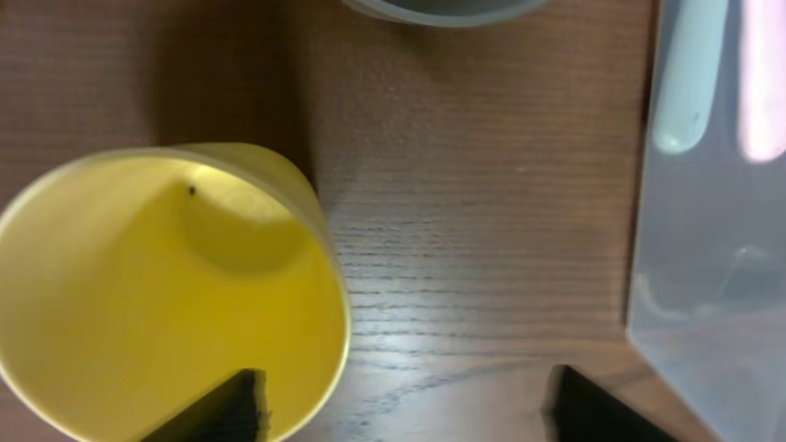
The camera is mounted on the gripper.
| the yellow cup near x=161, y=282 along-axis offset from the gripper tips | 48 millimeters |
| the yellow cup near x=161, y=282 left/right of gripper | left |
